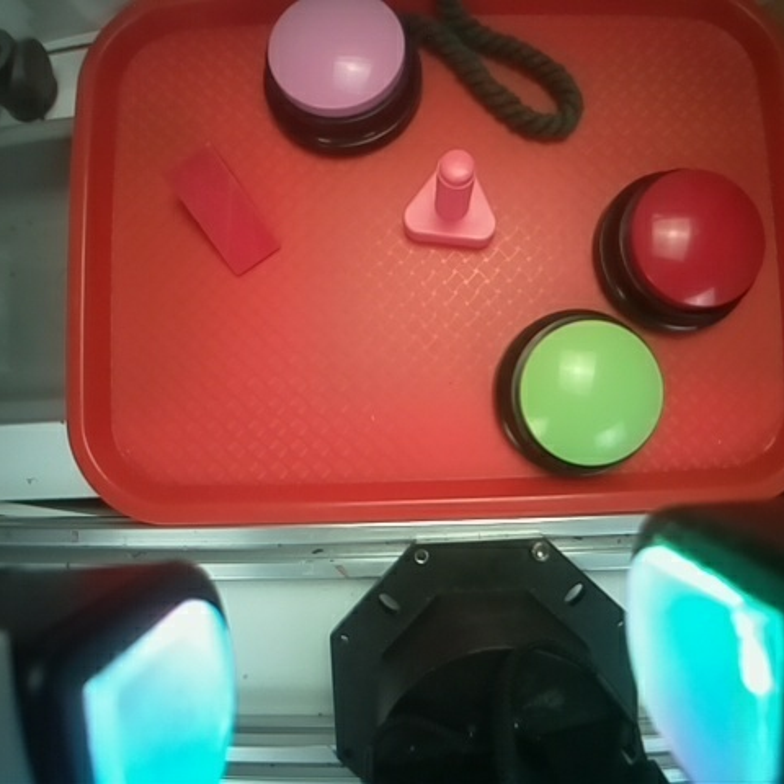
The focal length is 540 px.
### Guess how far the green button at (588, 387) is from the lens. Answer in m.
0.260

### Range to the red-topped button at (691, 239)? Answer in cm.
26.2

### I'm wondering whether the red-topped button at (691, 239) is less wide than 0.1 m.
Yes

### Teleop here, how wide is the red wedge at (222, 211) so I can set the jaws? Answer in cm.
3.2

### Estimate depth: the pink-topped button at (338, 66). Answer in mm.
261

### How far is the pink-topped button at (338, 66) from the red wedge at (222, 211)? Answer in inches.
3.8

